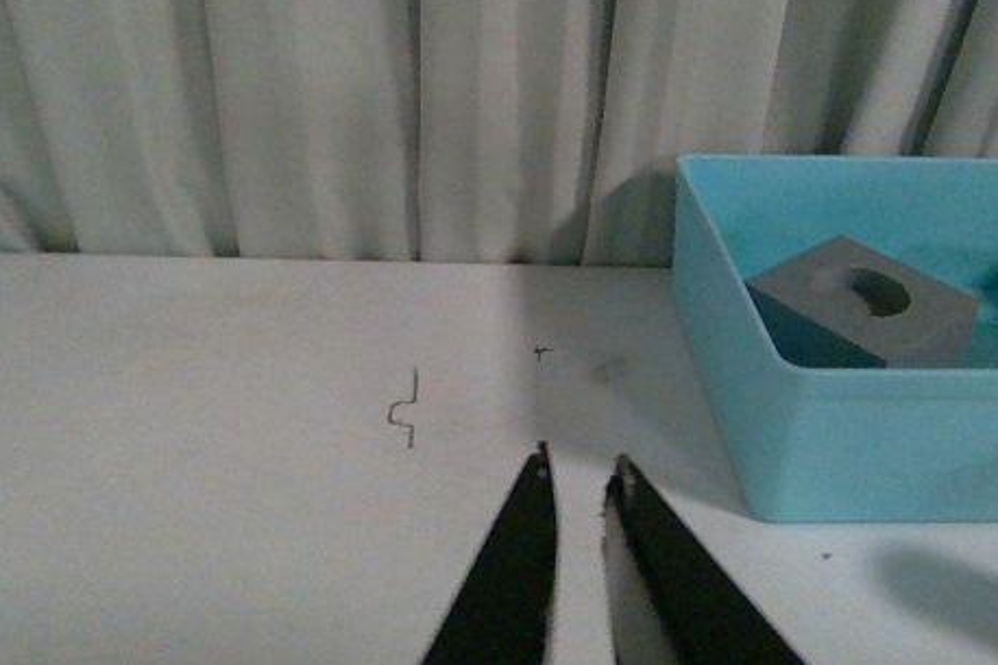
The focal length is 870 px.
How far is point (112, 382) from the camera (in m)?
0.53
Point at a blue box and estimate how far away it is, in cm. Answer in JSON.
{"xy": [990, 439], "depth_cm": 39.9}
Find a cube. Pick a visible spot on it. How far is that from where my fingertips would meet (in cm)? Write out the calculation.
Where the fingertips would meet: pixel (559, 462), depth ≈ 10.2 cm
Cube: pixel (840, 304), depth ≈ 45.6 cm
Forward = object depth − fingertip depth = 45.6 − 10.2 = 35.4 cm
Right of the fingertips ≈ 17.9 cm
Down from the fingertips ≈ -0.8 cm
Straight-line distance = √(forward² + right² + down²) = √(35.4² + 17.9² + (-0.8)²) = 39.7 cm
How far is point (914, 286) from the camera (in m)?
0.47
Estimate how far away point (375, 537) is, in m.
0.43
